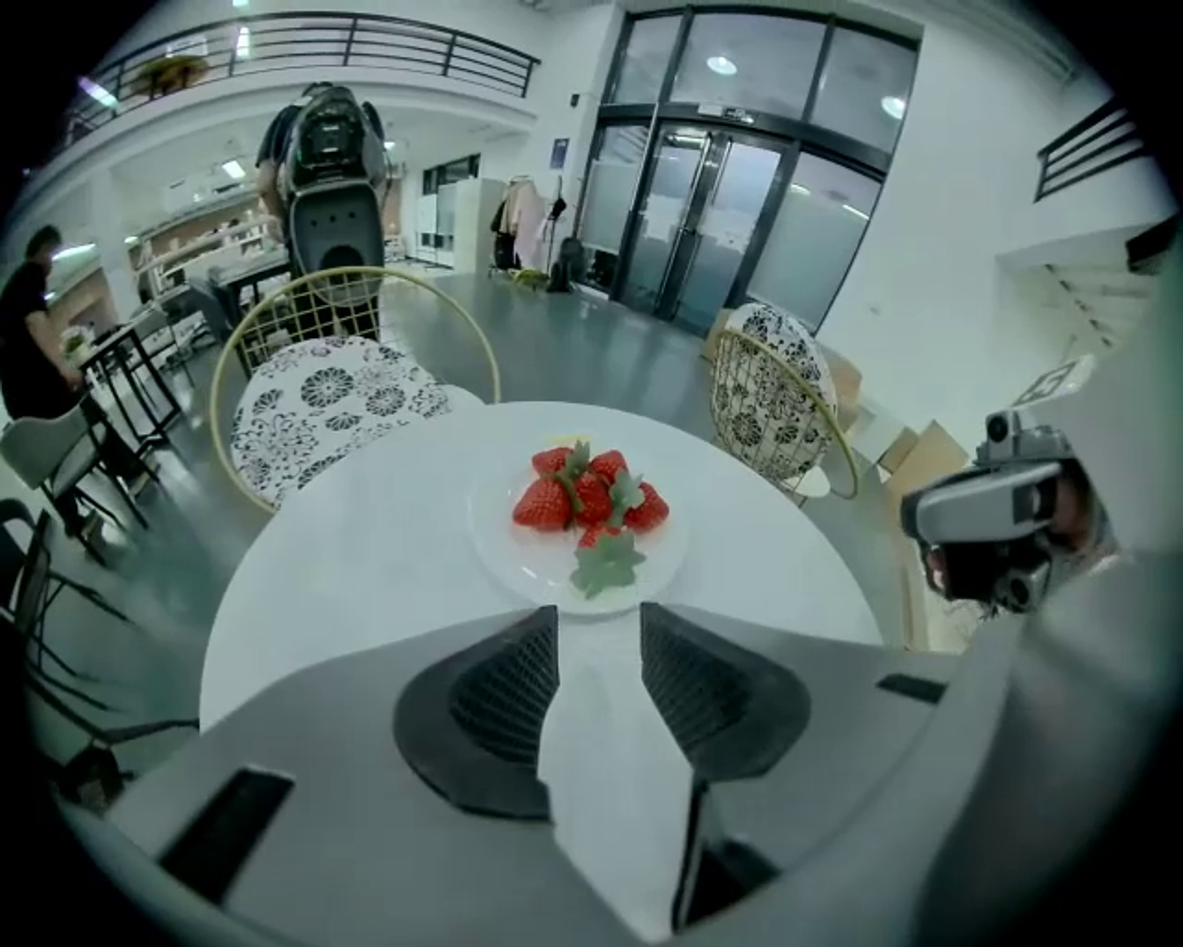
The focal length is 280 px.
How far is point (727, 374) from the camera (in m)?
0.635
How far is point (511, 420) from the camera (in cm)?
26.1
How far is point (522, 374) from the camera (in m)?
1.843
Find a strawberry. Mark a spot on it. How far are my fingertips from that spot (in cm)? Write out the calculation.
Where the fingertips would meet: pixel (615, 599), depth: about 11.0 cm
Strawberry: pixel (594, 507), depth: about 17.7 cm
Forward = object depth - fingertip depth = 17.7 - 11.0 = 6.7 cm
Right of the fingertips: about -0.9 cm
Down from the fingertips: about -3.0 cm
Total distance = sqrt(forward^2 + right^2 + down^2) = sqrt(6.7^2 + (-0.9)^2 + (-3.0)^2) = 7.4 cm
